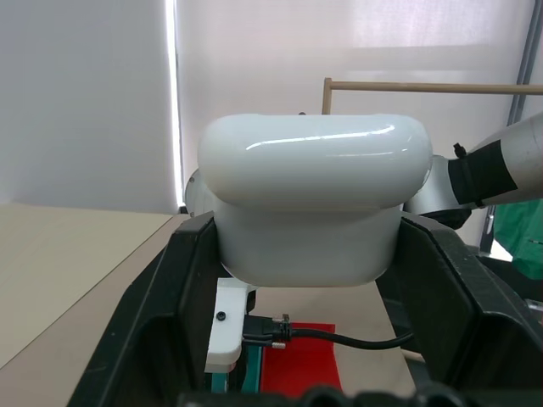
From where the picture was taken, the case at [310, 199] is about 7.5 centimeters away.
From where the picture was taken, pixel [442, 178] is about 29.9 centimeters away.
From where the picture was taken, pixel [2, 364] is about 30.4 centimeters away.
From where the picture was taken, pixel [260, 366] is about 25.7 centimeters away.
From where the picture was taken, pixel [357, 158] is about 7.2 centimeters away.
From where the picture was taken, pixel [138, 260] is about 51.2 centimeters away.
